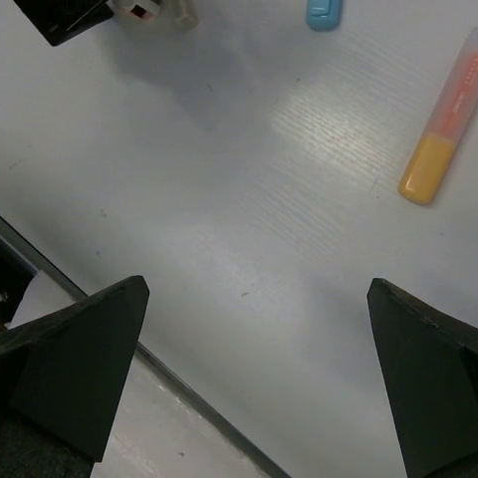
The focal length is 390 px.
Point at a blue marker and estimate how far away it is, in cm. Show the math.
Location: (323, 15)
Edge pixels: (307, 15), (340, 15)
Span in the image = 340 - 307 = 33 px
Real span ≈ 2.4 cm
Distance from the camera = focal length · real span / span in the image = 390 · 2.4 / 33 = 28.4 cm
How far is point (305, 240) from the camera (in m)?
0.31
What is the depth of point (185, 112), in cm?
33.7
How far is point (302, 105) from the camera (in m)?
0.30
